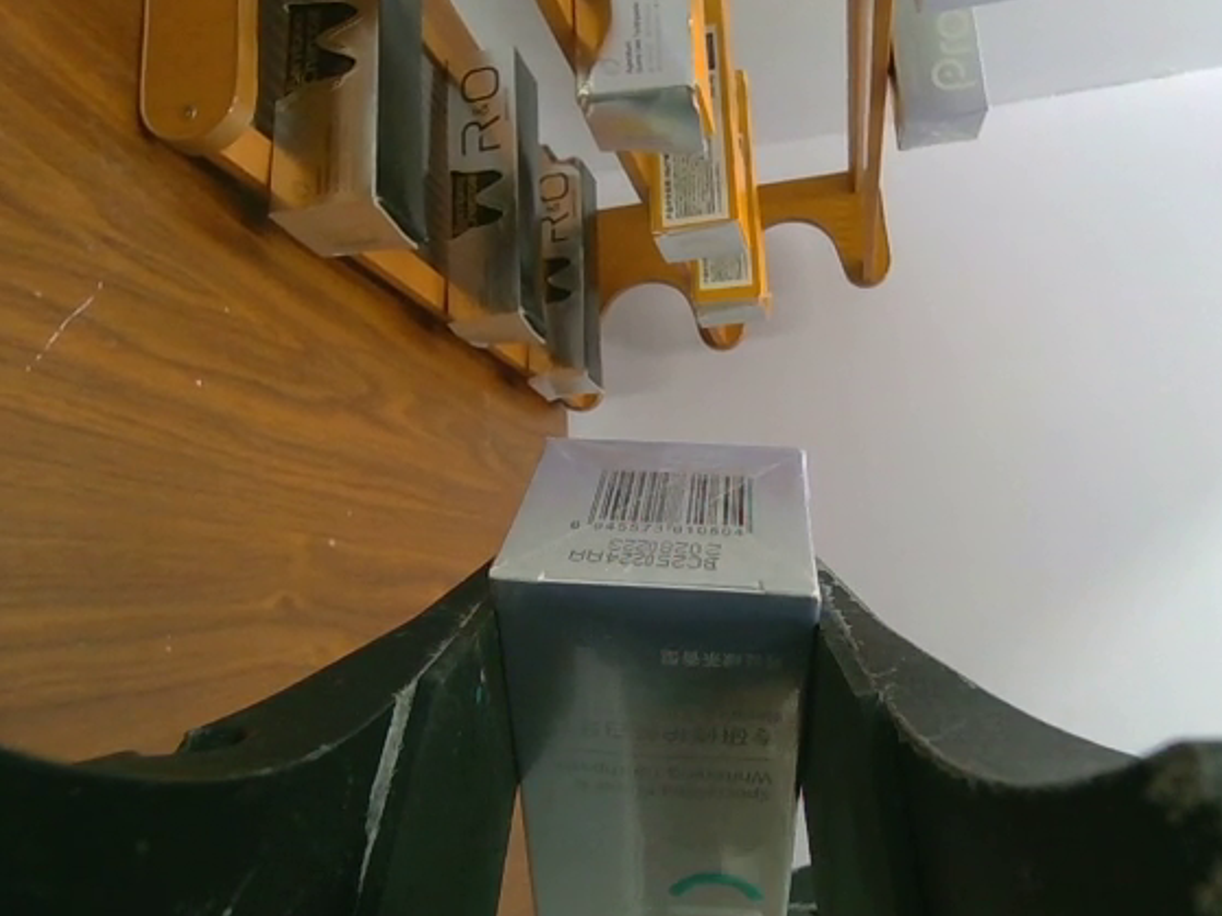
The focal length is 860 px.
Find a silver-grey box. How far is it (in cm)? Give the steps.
Position in the image: (488, 243)
Edges: (447, 199), (537, 196)
Span in pixels = √((537 - 447)² + (199 - 196)²) = 90 px
True span ≈ 5.4 cm
Depth = focal length × true span / span in pixels = 860 × 5.4 / 90 = 51.6 cm
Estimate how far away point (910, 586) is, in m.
0.772
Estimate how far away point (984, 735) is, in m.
0.073
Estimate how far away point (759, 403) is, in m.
0.838
